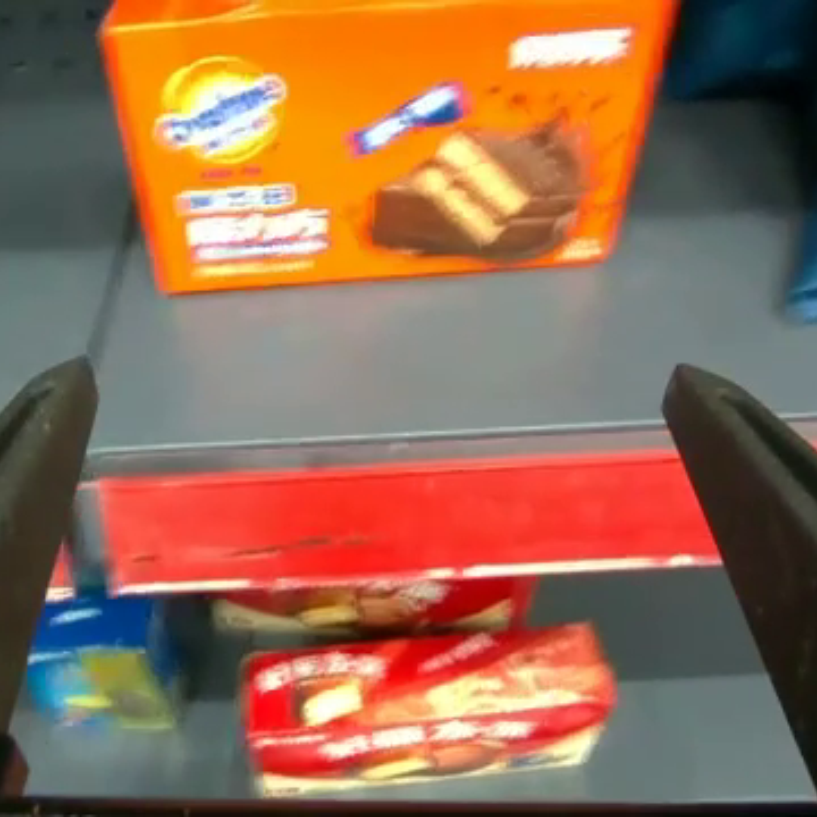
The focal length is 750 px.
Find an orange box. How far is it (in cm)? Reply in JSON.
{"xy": [373, 137], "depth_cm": 27.8}
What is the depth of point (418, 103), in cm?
27.1
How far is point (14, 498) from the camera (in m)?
0.091
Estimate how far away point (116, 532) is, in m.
0.250
